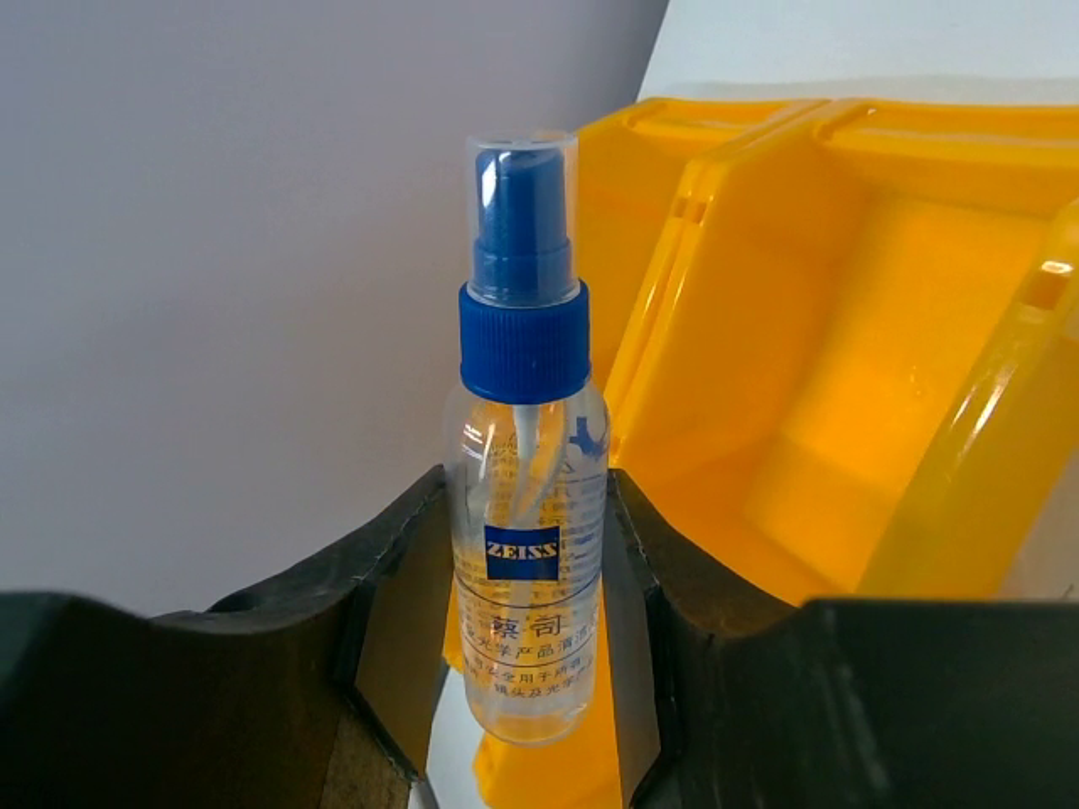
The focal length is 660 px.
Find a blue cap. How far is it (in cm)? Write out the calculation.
Position in the image: (523, 299)
Edge pixels: (516, 139), (528, 403)
Size in the image = √((528 - 516)² + (403 - 139)²) = 264 px
Physical size ≈ 4.3 cm
Depth = focal length × physical size / size in the image = 660 × 4.3 / 264 = 10.8 cm
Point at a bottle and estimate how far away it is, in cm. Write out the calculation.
Position in the image: (526, 413)
Edge pixels: (447, 439), (607, 439)
Size in the image = 607 - 447 = 160 px
Physical size ≈ 3.0 cm
Depth = focal length × physical size / size in the image = 660 × 3.0 / 160 = 12.4 cm
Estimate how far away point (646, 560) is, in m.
0.091
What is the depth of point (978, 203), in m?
0.208
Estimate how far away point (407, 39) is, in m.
0.377
